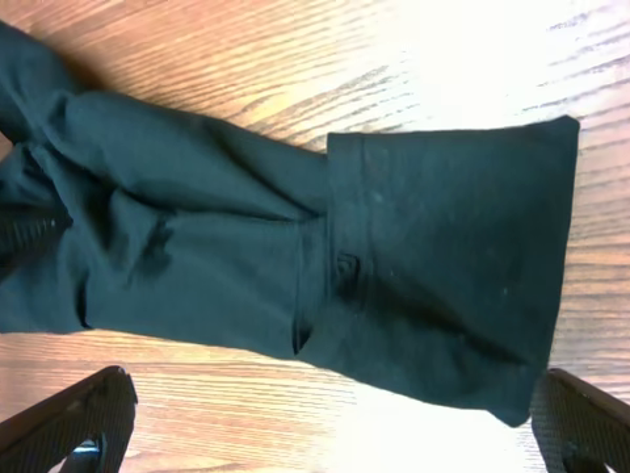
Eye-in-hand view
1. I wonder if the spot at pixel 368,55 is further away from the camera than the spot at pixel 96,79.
no
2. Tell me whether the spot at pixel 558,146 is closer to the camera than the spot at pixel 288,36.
yes
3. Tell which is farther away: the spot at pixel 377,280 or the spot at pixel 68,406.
the spot at pixel 377,280
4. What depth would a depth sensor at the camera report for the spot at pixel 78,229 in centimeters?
33.7 centimeters
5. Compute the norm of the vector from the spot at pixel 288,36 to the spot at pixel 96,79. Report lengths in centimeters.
17.1 centimeters
